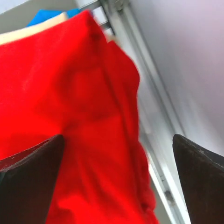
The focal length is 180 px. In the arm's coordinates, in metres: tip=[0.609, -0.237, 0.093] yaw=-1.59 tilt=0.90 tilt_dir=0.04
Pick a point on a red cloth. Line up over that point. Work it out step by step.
Red cloth: pixel (66, 121)
Spot straight below the gripper: (118, 138)
Offset right in the image ≈ -0.040 m
Offset up in the image ≈ 0.013 m
Image right, in the arm's axes = (cos(yaw), sin(yaw)) = (cos(-1.59), sin(-1.59)) = (-0.019, -1.000)
Image up, in the arm's axes = (-sin(yaw), cos(yaw)) = (1.000, -0.019)
Move = offset right * image right + offset up * image up = -0.040 * (-0.019, -1.000) + 0.013 * (1.000, -0.019) = (0.014, 0.040) m
Goal = tip + move = (0.609, -0.237) + (0.014, 0.040) = (0.623, -0.197) m
Length of the move = sqrt(0.014^2 + 0.040^2) = 0.042 m
Lined up to begin with (within 0.02 m)? 0.042 >= 0.02, so no
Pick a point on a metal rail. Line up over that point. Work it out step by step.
Metal rail: pixel (160, 154)
Spot straight below the gripper: (118, 138)
Offset right in the image ≈ 0.043 m
Offset up in the image ≈ -0.024 m
Image right, in the arm's axes = (cos(yaw), sin(yaw)) = (cos(-1.59), sin(-1.59)) = (-0.019, -1.000)
Image up, in the arm's axes = (-sin(yaw), cos(yaw)) = (1.000, -0.019)
Move = offset right * image right + offset up * image up = 0.043 * (-0.019, -1.000) + (-0.024) * (1.000, -0.019) = (-0.025, -0.043) m
Goal = tip + move = (0.609, -0.237) + (-0.025, -0.043) = (0.584, -0.280) m
Length of the move = sqrt((-0.025)^2 + (-0.043)^2) = 0.050 m
Lined up to begin with (within 0.02 m)? 0.050 >= 0.02, so no
